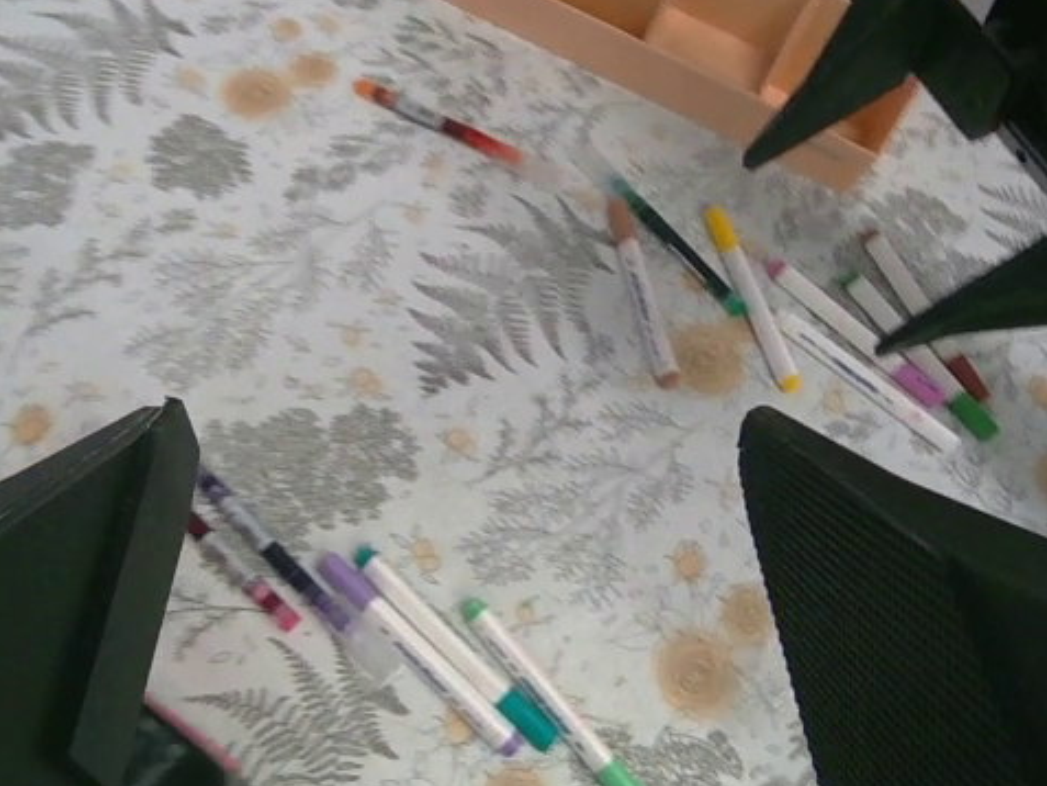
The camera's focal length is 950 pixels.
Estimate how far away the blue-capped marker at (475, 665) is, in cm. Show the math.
True size: about 12.3 cm
Endpoints: (359, 549), (551, 741)
Apparent size = sqrt((551 - 359)^2 + (741 - 549)^2) = 272 px
Distance from the camera = focal length * true size / apparent size = 950 * 12.3 / 272 = 43.0 cm
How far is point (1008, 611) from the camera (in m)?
0.073
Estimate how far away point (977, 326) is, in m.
0.333
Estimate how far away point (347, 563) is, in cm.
45.5
